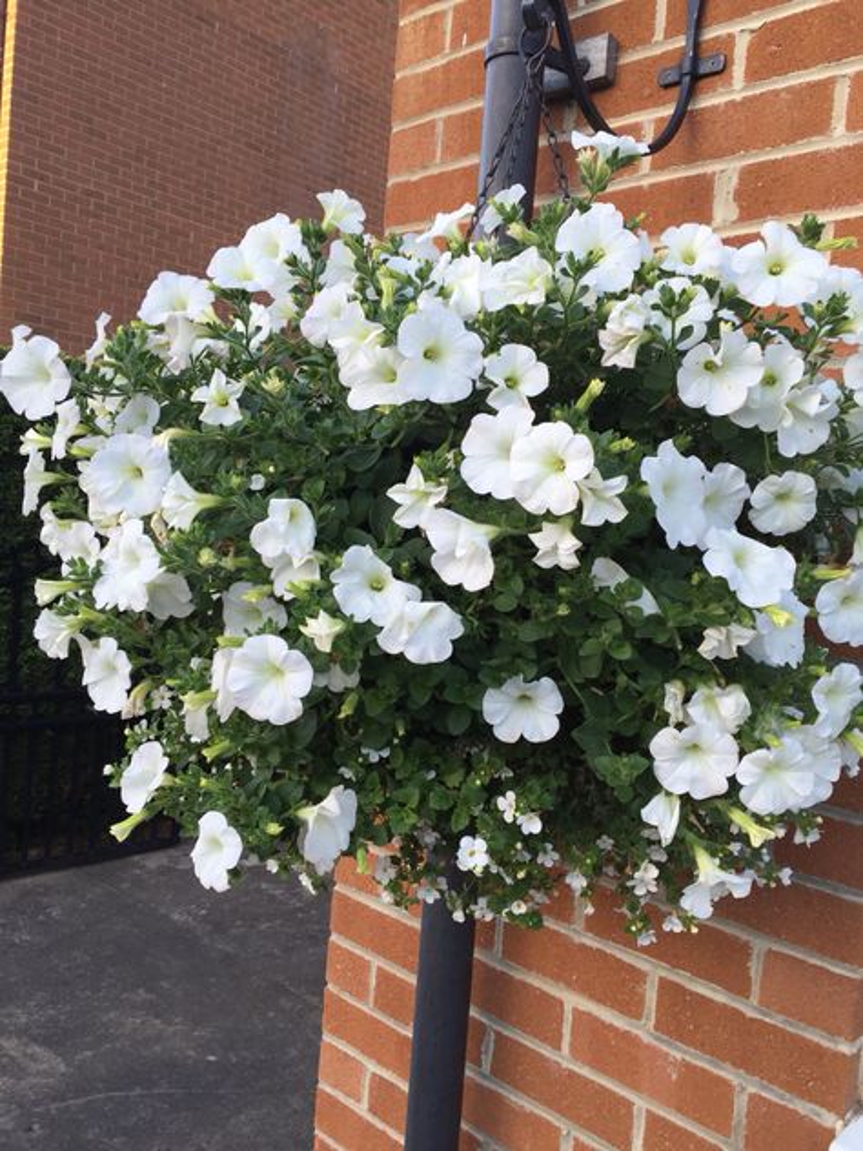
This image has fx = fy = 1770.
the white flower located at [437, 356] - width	0.06 m
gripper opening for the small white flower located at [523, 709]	0.06 m
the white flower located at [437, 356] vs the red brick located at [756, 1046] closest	the white flower
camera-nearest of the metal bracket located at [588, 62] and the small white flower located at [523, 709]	the small white flower
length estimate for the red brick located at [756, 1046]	0.19 m
